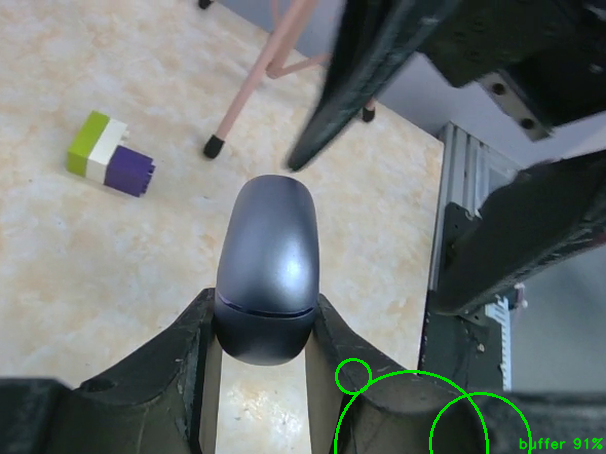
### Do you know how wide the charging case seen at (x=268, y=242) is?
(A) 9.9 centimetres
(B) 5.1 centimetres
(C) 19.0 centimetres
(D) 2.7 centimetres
D

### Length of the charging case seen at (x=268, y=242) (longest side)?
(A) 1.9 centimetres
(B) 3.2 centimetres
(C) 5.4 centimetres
C

